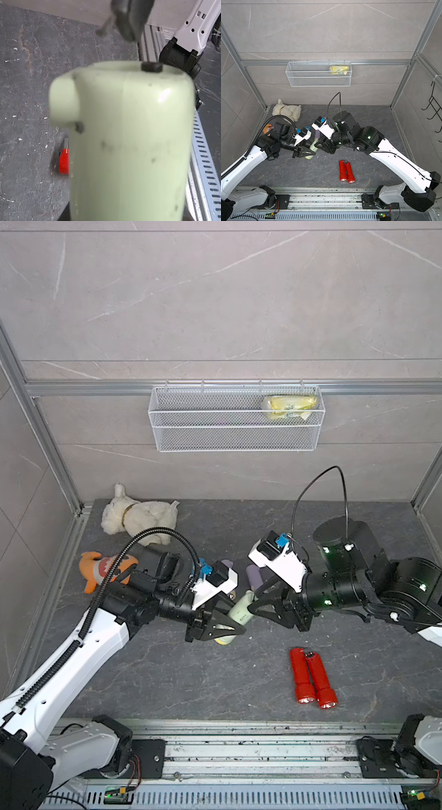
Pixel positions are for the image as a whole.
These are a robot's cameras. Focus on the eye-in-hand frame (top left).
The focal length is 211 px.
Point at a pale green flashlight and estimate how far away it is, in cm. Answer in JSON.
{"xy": [127, 155], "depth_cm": 5.5}
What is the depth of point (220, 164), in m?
0.448
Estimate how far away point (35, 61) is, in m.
0.518
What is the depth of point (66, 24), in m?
0.652
